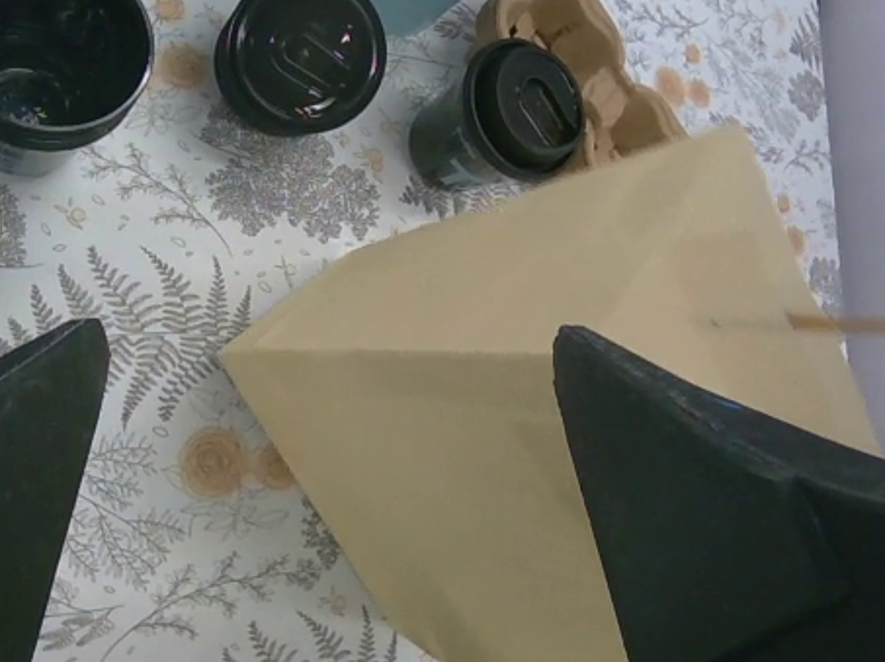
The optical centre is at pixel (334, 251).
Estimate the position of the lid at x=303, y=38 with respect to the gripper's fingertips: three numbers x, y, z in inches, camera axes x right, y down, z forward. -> -0.6, -5.4, 11.1
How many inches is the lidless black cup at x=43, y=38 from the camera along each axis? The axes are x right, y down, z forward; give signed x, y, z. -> -5.6, -4.1, 14.8
